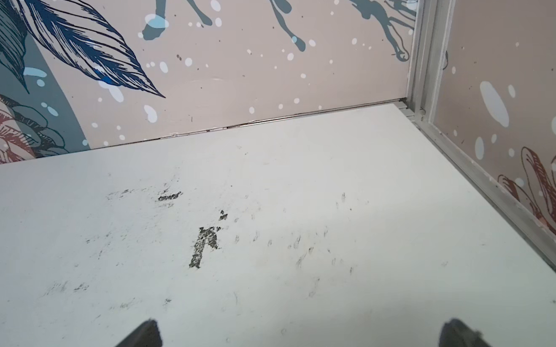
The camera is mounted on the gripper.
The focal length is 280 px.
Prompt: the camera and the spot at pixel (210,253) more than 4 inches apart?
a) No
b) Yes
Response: b)

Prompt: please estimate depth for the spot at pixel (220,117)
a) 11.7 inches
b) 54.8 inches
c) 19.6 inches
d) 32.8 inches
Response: c)

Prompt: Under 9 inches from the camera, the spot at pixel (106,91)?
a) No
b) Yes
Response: a)

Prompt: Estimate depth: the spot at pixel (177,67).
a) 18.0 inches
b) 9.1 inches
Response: a)

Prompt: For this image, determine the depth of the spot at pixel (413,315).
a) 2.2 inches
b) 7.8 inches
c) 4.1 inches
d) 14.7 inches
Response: b)

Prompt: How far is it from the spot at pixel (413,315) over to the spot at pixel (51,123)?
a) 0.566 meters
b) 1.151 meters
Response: a)

